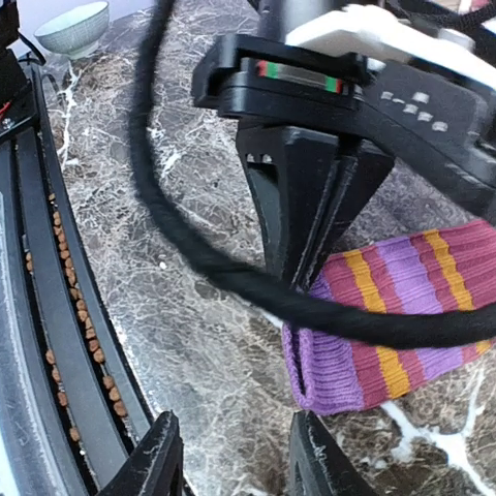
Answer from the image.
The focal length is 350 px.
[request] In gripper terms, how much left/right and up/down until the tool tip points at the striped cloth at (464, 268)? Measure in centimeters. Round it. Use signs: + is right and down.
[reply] [+13, -1]
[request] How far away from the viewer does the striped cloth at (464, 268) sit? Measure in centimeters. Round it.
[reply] 17
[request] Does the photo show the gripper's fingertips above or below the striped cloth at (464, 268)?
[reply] below
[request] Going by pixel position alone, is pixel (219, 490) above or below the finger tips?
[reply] below
